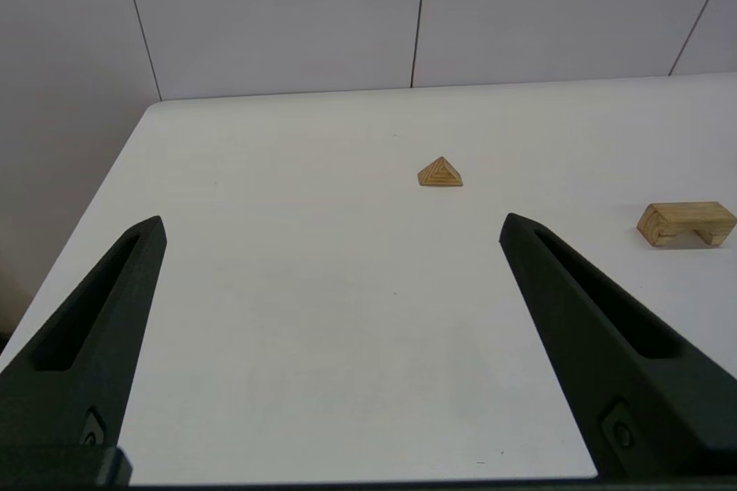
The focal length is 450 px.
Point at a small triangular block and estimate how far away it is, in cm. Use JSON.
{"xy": [437, 175], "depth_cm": 49.7}
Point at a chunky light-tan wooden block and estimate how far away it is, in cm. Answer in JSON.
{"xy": [670, 218], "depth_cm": 39.4}
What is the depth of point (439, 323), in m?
0.356
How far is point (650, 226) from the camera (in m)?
0.409
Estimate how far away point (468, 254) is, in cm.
41.6
